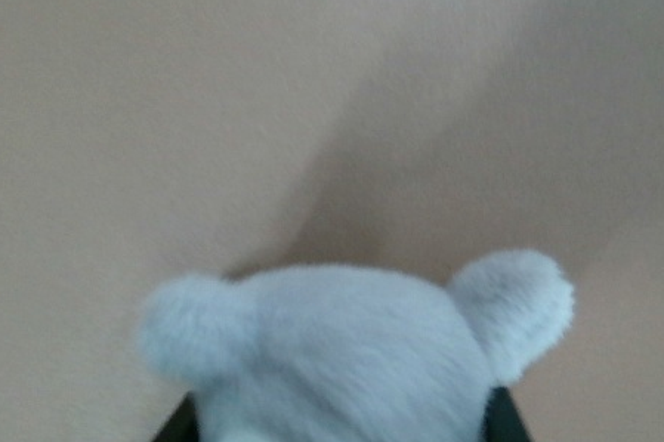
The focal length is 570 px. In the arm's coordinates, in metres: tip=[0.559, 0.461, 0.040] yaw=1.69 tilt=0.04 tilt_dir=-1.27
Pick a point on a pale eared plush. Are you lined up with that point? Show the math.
Pale eared plush: at (355, 391)
Going straight down, the gripper lands at: (348, 407)
Gap right in the picture ≈ 0.005 m
Gap up in the picture ≈ 0.020 m
Picture right, in the arm's axes = (cos(yaw), sin(yaw)) = (cos(1.69), sin(1.69)) = (-0.119, 0.993)
Picture up, in the arm's axes = (-sin(yaw), cos(yaw)) = (-0.993, -0.119)
Move = gap right × picture right + gap up × picture up = 0.005 × (-0.119, 0.993) + 0.020 × (-0.993, -0.119) = (-0.020, 0.003) m
New position = tip + move = (0.559, 0.461) + (-0.020, 0.003) = (0.539, 0.464) m
Distance to move = √((-0.020)² + 0.003²) = 0.02022 m
Lined up (within 0.02 m)? 0.02022 ≥ 0.02, so no
